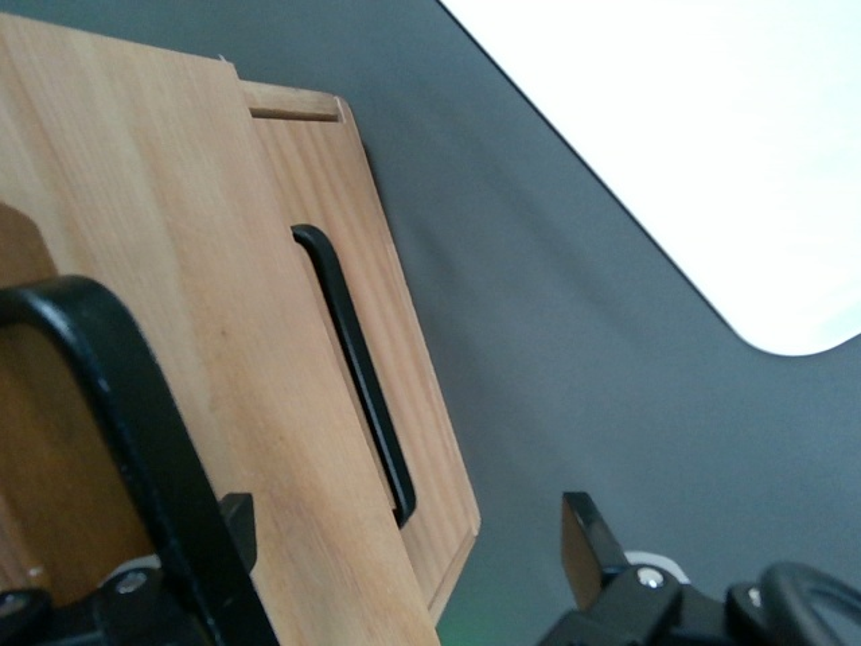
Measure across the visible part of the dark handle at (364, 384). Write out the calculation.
Physical span ≈ 15.8 cm
Edges: (307, 225), (412, 513)
Apparent span = sqrt((412 - 307)^2 + (513 - 225)^2) = 307 px
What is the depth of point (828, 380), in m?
0.29
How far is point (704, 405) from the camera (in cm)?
32.1
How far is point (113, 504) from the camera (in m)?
0.12
